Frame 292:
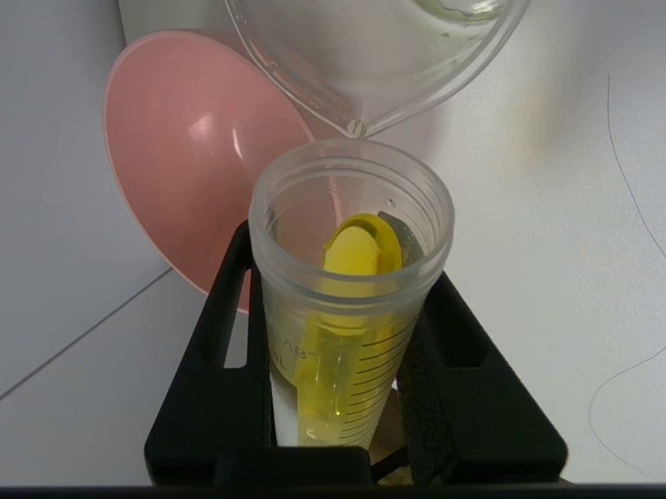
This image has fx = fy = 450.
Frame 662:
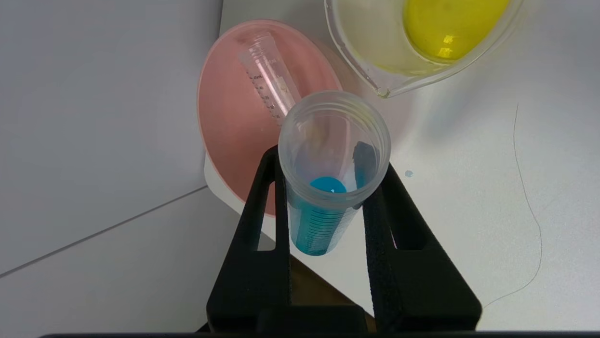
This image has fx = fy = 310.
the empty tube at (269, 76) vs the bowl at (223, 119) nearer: the empty tube
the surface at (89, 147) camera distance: 276 mm
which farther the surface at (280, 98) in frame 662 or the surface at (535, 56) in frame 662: the surface at (280, 98) in frame 662
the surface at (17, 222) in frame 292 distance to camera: 268 mm
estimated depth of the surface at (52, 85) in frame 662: 229 mm
